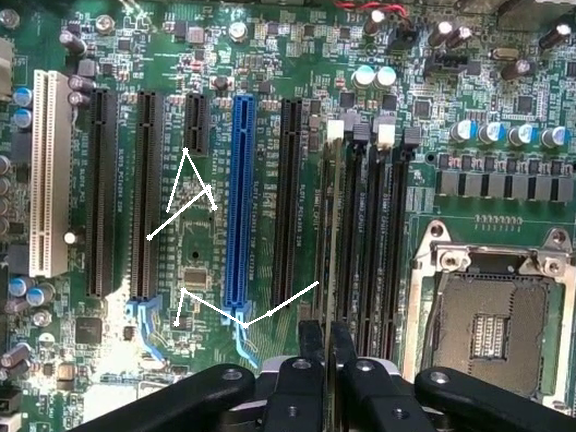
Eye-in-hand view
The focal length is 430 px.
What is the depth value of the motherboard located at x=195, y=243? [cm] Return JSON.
{"result_cm": 19.0}
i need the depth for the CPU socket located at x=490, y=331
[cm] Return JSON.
{"result_cm": 19.3}
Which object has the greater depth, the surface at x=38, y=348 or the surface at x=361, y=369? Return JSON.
{"result": "surface at x=38, y=348"}
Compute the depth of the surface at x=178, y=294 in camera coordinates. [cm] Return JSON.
{"result_cm": 19.1}
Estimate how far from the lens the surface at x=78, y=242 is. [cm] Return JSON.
{"result_cm": 18.4}
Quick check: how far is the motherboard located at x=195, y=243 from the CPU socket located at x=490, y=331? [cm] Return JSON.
{"result_cm": 13.8}
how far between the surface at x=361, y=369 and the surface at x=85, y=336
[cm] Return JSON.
{"result_cm": 13.6}
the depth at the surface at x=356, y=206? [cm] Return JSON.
{"result_cm": 18.6}
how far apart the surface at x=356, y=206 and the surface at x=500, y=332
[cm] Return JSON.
{"result_cm": 8.8}
